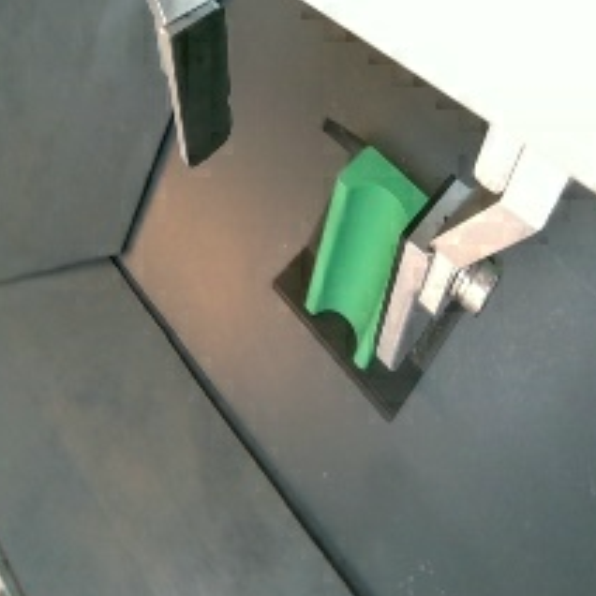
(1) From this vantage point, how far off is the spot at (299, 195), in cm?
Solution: Approximately 37.3 cm
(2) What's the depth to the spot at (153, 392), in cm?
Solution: Approximately 41.6 cm
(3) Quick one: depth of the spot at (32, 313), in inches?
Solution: Approximately 17.2 in
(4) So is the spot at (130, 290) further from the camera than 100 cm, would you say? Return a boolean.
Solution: False
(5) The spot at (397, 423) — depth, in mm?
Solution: Approximately 350 mm
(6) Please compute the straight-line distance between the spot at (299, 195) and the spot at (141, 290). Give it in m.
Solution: Approximately 0.201 m
